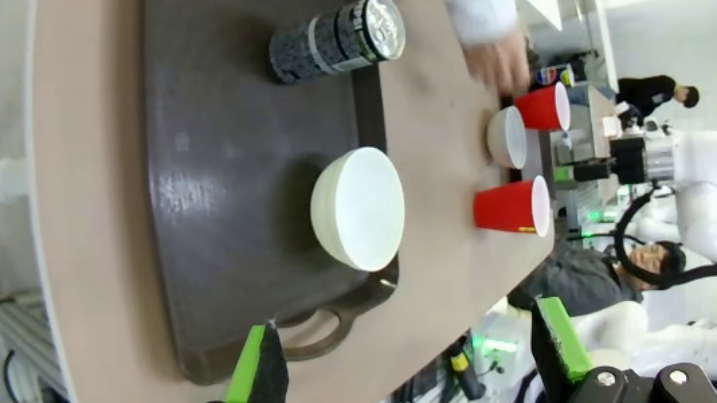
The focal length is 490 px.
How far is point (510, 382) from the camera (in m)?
1.080
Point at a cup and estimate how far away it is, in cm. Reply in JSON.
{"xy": [516, 206], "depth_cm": 73.3}
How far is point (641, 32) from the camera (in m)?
4.277
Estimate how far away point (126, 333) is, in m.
0.273
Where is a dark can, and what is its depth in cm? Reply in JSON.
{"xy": [357, 35], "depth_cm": 35.4}
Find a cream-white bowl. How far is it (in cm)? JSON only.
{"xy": [357, 196], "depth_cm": 42.0}
